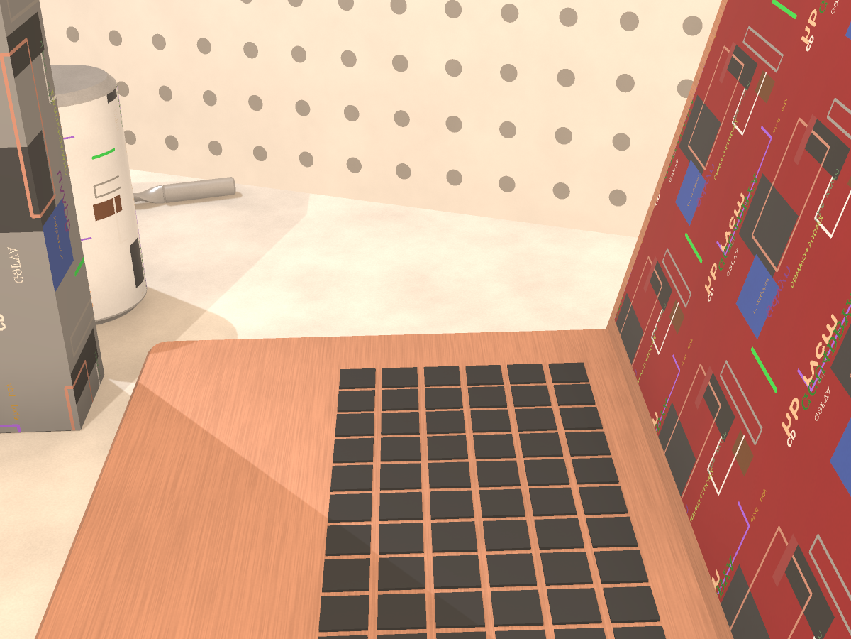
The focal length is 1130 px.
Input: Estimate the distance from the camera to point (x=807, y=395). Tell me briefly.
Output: Roughly 33.1 centimetres from the viewpoint.
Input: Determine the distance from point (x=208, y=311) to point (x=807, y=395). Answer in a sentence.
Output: My estimate is 35.0 centimetres.
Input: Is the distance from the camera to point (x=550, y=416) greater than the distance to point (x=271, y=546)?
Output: yes
